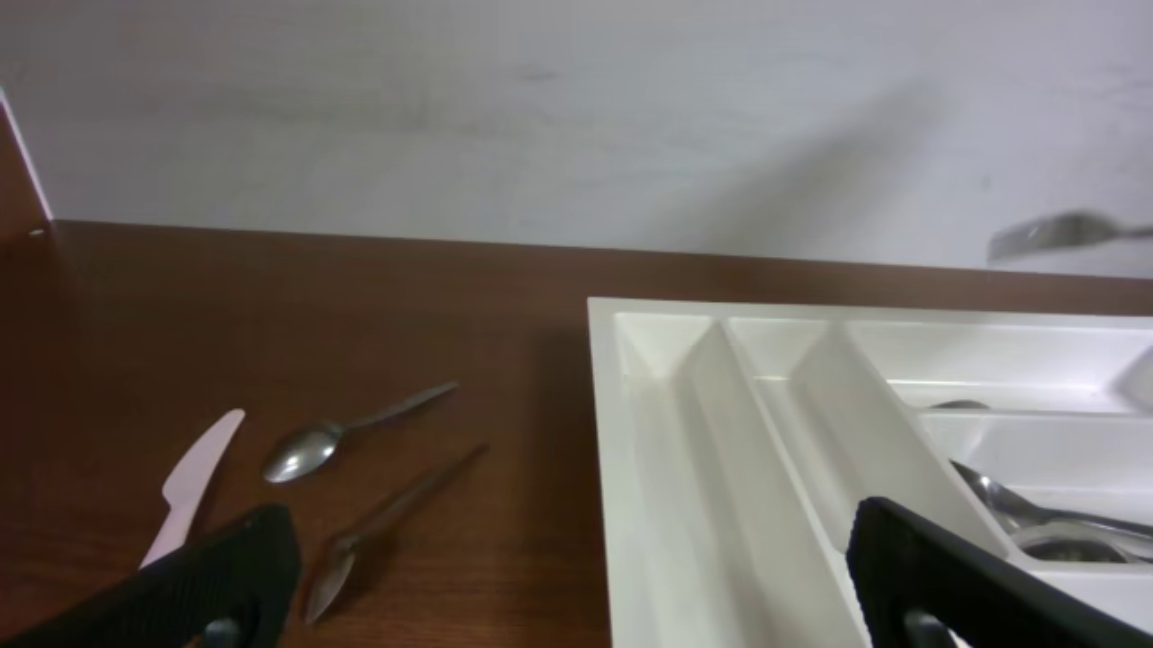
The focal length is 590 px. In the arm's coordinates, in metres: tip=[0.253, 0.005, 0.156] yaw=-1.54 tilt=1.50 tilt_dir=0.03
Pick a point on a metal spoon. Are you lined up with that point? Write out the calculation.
Metal spoon: at (307, 449)
Going straight down, the gripper lands: below the picture
Gap right in the picture ≈ -0.143 m
Gap up in the picture ≈ 0.182 m
Picture right, in the arm's axes = (cos(yaw), sin(yaw)) = (cos(-1.54), sin(-1.54)) = (0.031, -1.000)
Picture up, in the arm's axes = (-sin(yaw), cos(yaw)) = (1.000, 0.031)
Move = gap right × picture right + gap up × picture up = -0.143 × (0.031, -1.000) + 0.182 × (1.000, 0.031) = (0.178, 0.149) m
Goal = tip + move = (0.253, 0.005) + (0.178, 0.149) = (0.431, 0.154) m
Length of the move = √(0.178² + 0.149²) = 0.232 m
Lined up (within 0.02 m)? 0.232 ≥ 0.02, so no
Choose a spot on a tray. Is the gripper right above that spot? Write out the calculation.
Tray: at (766, 420)
Going straight down, the gripper lands: below the picture
Gap right in the picture ≈ 0.111 m
Gap up in the picture ≈ 0.188 m
Picture right, in the arm's axes = (cos(yaw), sin(yaw)) = (cos(-1.54), sin(-1.54)) = (0.031, -1.000)
Picture up, in the arm's axes = (-sin(yaw), cos(yaw)) = (1.000, 0.031)
Move = gap right × picture right + gap up × picture up = 0.111 × (0.031, -1.000) + 0.188 × (1.000, 0.031) = (0.191, -0.105) m
Goal = tip + move = (0.253, 0.005) + (0.191, -0.105) = (0.444, -0.100) m
Length of the move = √(0.191² + (-0.105)²) = 0.218 m
Lined up (within 0.02 m)? 0.218 ≥ 0.02, so no
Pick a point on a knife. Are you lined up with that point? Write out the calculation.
Knife: at (186, 485)
Going straight down, the gripper lands: below the picture
Gap right in the picture ≈ -0.203 m
Gap up in the picture ≈ 0.162 m
Picture right, in the arm's axes = (cos(yaw), sin(yaw)) = (cos(-1.54), sin(-1.54)) = (0.031, -1.000)
Picture up, in the arm's axes = (-sin(yaw), cos(yaw)) = (1.000, 0.031)
Move = gap right × picture right + gap up × picture up = -0.203 × (0.031, -1.000) + 0.162 × (1.000, 0.031) = (0.156, 0.208) m
Goal = tip + move = (0.253, 0.005) + (0.156, 0.208) = (0.409, 0.213) m
Length of the move = √(0.156² + 0.208²) = 0.260 m
Lined up (within 0.02 m)? 0.260 ≥ 0.02, so no
